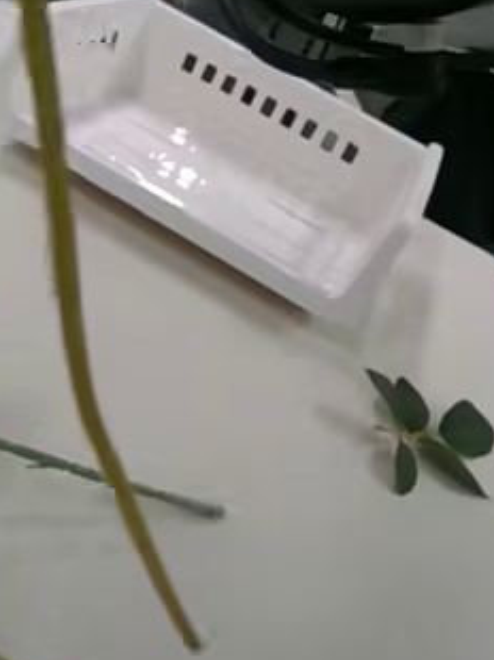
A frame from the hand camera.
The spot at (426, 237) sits 967 mm from the camera.
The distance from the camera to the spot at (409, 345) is 747 mm.
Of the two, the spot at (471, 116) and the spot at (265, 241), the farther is the spot at (471, 116).
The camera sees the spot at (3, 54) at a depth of 855 mm.
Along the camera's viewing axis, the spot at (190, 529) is 473 mm out.
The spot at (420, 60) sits 200 mm from the camera.
